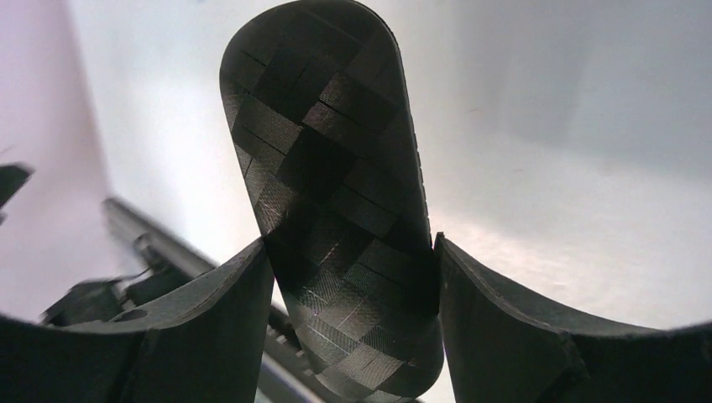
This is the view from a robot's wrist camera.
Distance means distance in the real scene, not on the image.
Question: Estimate the distance that separates the spot at pixel (248, 142) and the spot at pixel (419, 292). A rough figure will do. Reply in plain English.
Answer: The 3D distance between the spot at pixel (248, 142) and the spot at pixel (419, 292) comes to 8 cm.

Question: I'd like the distance from the camera to the spot at pixel (127, 262). A rough figure will do. Reply in plain English.
Answer: As far as I can tell, the spot at pixel (127, 262) is 71 cm from the camera.

Question: What distance separates the spot at pixel (575, 353) from the camera? A rough figure will do. Reply in plain English.
Answer: From where the picture was taken, the spot at pixel (575, 353) is about 5 cm away.

Question: For this image, determine the depth of the spot at pixel (248, 142). A rough figure will do. Reply in plain English.
Answer: The depth of the spot at pixel (248, 142) is 12 cm.

Question: how far is it the spot at pixel (171, 185) to the spot at pixel (72, 133)
A rough figure will do. Reply in plain English.
Answer: The segment joining the spot at pixel (171, 185) and the spot at pixel (72, 133) has a length of 32 cm.

